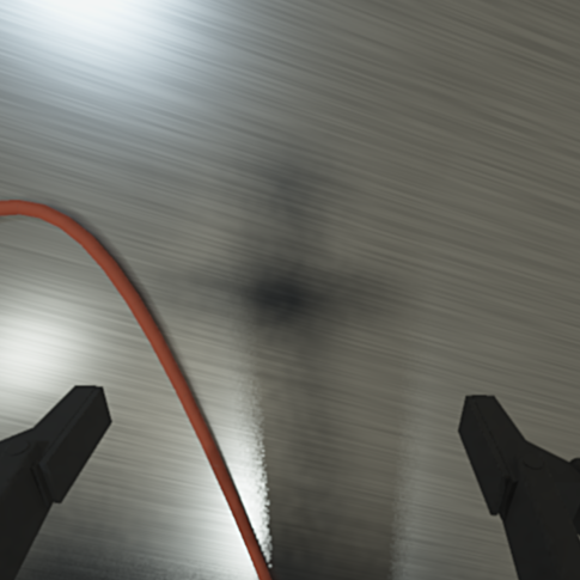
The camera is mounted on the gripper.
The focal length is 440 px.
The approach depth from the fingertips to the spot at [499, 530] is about 6.0 centimeters.
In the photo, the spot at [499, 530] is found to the right of the gripper.
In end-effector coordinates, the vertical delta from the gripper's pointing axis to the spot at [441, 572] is 16.3 centimeters down.
